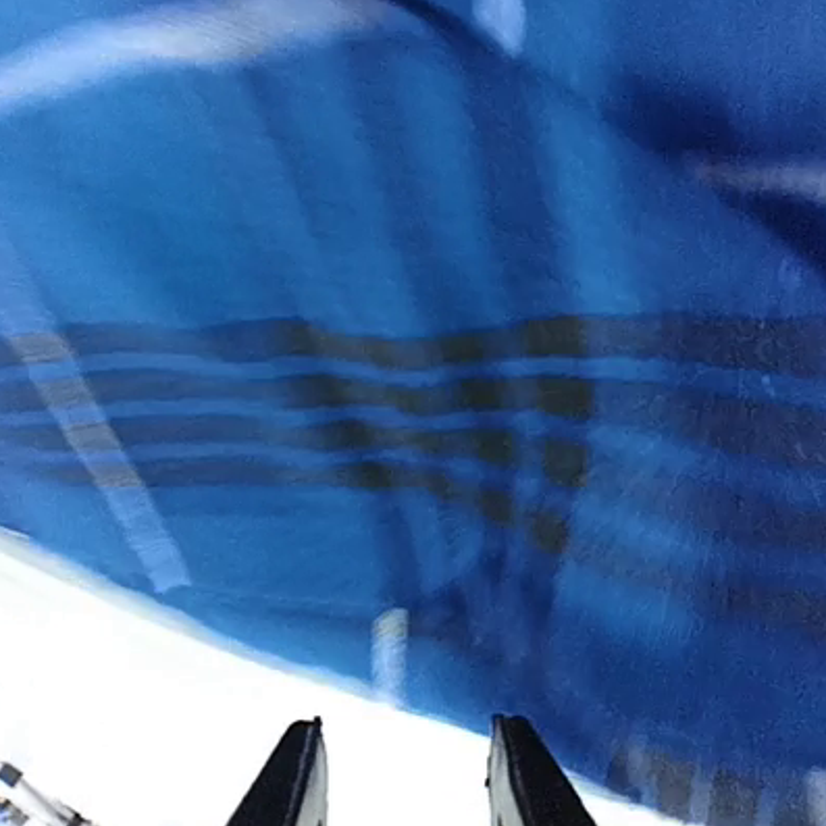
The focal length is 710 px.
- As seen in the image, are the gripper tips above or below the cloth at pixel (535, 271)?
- In the image, the gripper tips are below the cloth at pixel (535, 271).
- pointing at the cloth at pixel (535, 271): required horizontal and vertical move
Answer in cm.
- That's 1.3 cm to the right and 6.8 cm up.
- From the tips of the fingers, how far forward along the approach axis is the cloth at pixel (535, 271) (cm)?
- 0.6 cm more.
